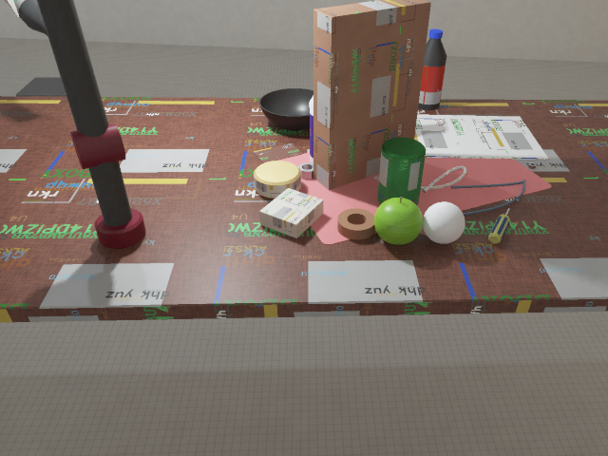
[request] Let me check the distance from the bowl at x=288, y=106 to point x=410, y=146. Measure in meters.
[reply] 0.44 meters.
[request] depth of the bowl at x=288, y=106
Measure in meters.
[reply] 1.23 meters.
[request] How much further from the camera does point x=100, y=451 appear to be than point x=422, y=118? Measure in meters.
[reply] 0.29 meters.
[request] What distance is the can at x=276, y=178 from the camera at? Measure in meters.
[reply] 0.94 meters.
